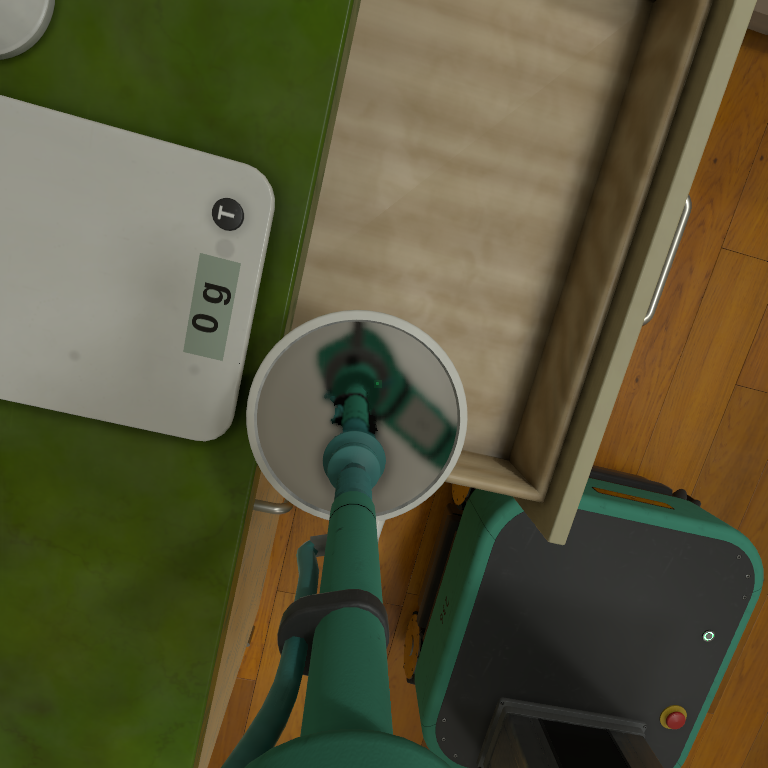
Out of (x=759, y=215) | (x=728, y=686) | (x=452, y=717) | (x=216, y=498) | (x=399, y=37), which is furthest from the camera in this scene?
(x=728, y=686)

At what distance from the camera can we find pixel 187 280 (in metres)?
0.26

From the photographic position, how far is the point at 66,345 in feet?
0.86

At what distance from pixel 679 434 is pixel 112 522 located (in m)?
1.04

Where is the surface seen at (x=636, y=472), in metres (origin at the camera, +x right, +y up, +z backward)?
(0.551, -0.193, -0.953)

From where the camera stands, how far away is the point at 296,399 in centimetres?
22.2

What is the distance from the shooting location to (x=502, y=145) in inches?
15.71

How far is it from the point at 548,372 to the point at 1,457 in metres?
0.43

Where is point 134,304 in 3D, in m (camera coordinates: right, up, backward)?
(-0.148, 0.047, -0.259)

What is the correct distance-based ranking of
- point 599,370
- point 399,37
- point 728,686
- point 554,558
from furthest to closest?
point 728,686 > point 554,558 > point 399,37 > point 599,370

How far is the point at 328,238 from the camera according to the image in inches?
15.98

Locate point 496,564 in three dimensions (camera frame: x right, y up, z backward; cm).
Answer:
(17.6, -28.2, -68.1)

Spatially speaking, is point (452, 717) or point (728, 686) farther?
point (728, 686)

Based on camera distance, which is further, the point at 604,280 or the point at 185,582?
the point at 604,280

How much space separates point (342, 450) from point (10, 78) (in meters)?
0.28

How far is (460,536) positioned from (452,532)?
7.4 cm

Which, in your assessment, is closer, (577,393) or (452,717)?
(577,393)

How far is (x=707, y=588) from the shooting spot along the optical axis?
712mm

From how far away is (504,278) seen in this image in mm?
422

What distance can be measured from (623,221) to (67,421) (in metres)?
0.43

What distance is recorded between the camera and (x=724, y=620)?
72.6 centimetres

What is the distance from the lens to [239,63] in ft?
0.83

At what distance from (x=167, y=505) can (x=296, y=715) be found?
1.00m
